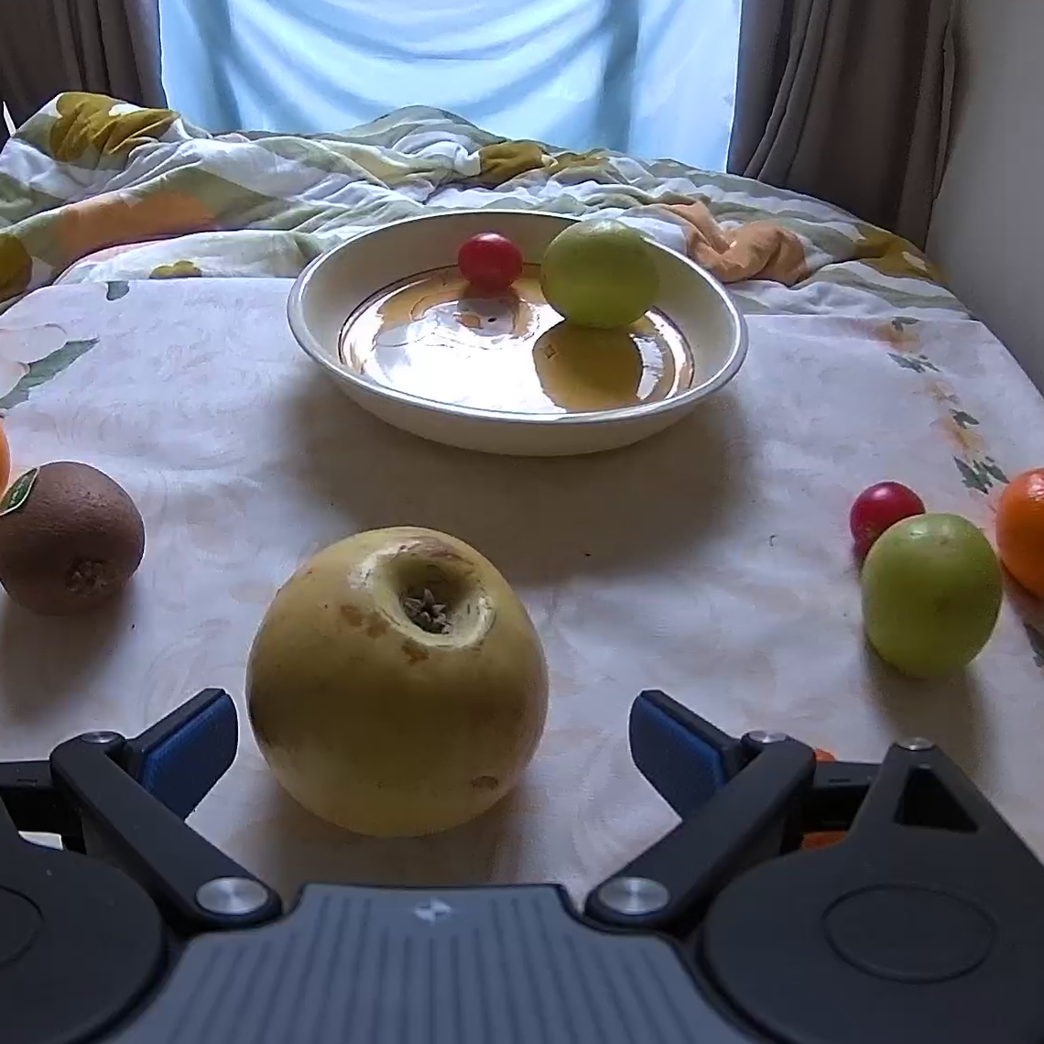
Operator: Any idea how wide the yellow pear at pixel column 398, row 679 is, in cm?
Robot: about 5.8cm
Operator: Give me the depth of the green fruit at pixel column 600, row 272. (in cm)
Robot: about 27.3cm
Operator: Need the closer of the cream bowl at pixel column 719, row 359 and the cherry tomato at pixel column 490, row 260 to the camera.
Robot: the cream bowl
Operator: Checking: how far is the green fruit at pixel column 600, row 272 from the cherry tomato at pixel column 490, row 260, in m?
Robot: about 0.065m
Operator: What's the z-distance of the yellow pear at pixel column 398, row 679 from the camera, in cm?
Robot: about 11.3cm
